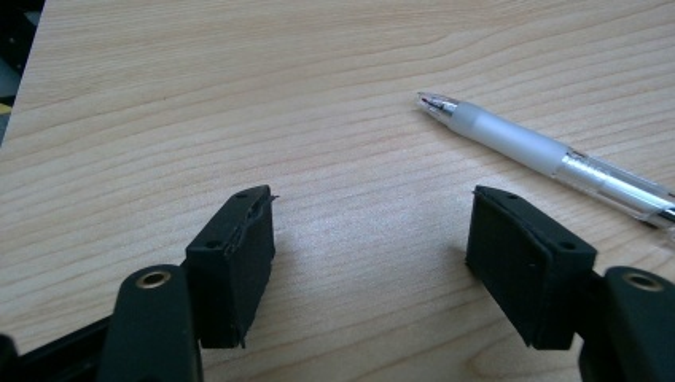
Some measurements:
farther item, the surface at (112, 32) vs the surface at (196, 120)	The surface at (112, 32).
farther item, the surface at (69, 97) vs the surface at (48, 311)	The surface at (69, 97).
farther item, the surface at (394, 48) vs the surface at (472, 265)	The surface at (394, 48).
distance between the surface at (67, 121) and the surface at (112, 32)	5.6 centimetres.
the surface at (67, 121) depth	13.6 centimetres.
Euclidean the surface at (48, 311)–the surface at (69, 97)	8.9 centimetres.
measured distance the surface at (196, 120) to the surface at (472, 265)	11.3 centimetres.
